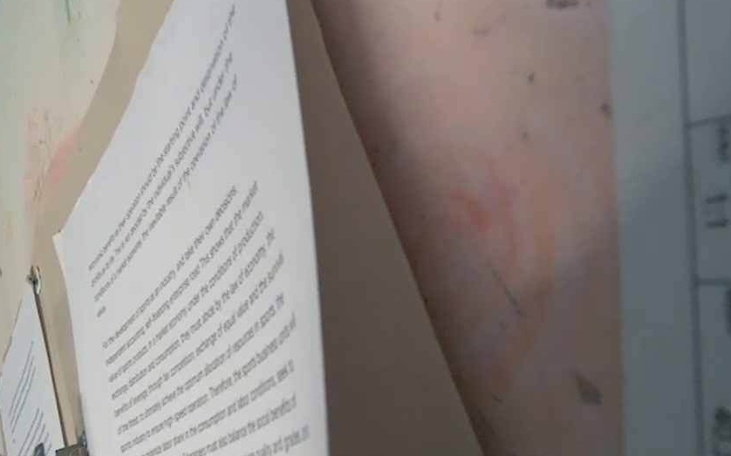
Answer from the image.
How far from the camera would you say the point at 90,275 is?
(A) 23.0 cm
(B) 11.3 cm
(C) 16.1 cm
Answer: A
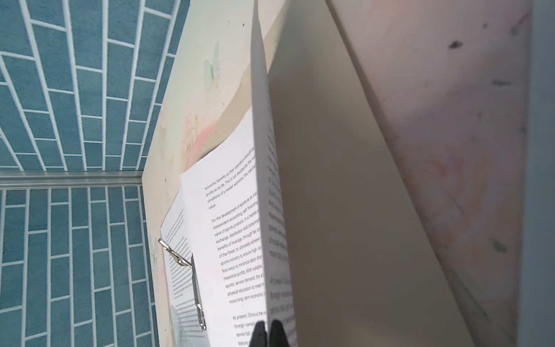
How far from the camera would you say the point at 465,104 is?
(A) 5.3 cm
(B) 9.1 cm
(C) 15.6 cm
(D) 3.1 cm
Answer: B
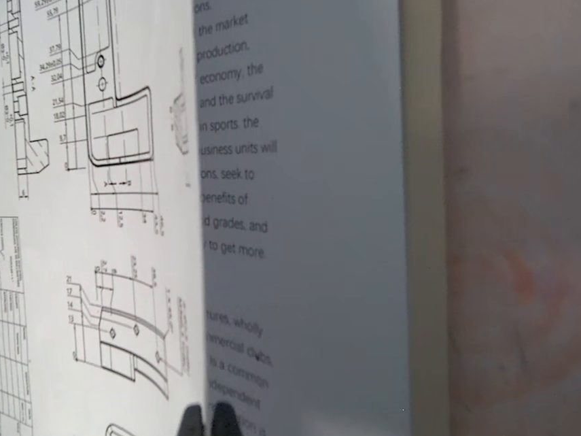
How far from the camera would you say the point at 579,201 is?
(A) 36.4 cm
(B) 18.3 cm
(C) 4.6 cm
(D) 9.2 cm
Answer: D
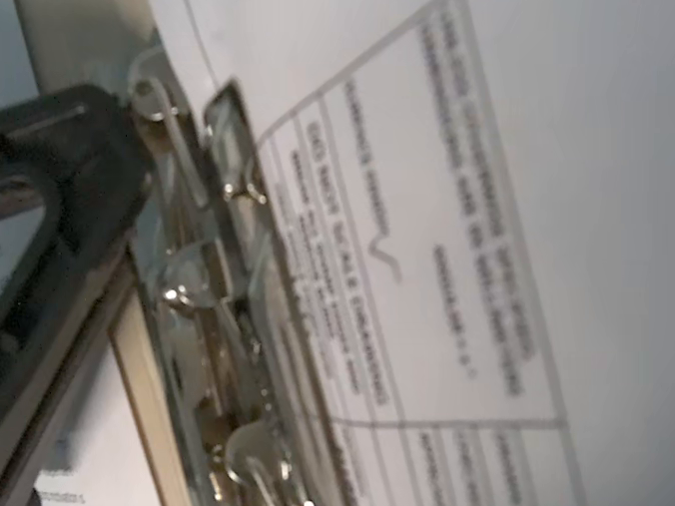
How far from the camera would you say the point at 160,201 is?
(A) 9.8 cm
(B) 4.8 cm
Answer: A
